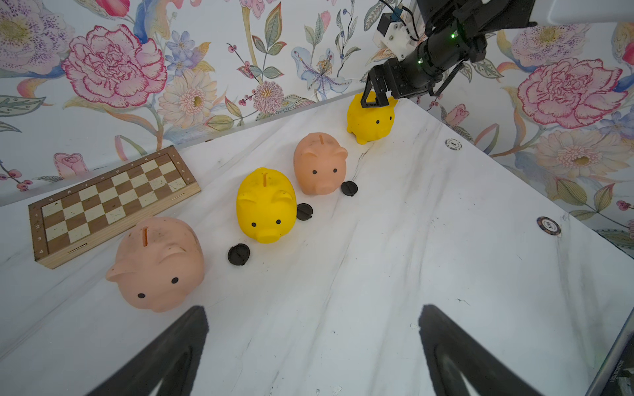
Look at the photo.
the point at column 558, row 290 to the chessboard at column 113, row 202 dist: 0.78 meters.
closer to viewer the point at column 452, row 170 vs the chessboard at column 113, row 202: The chessboard at column 113, row 202.
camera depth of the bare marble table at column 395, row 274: 0.37 meters.
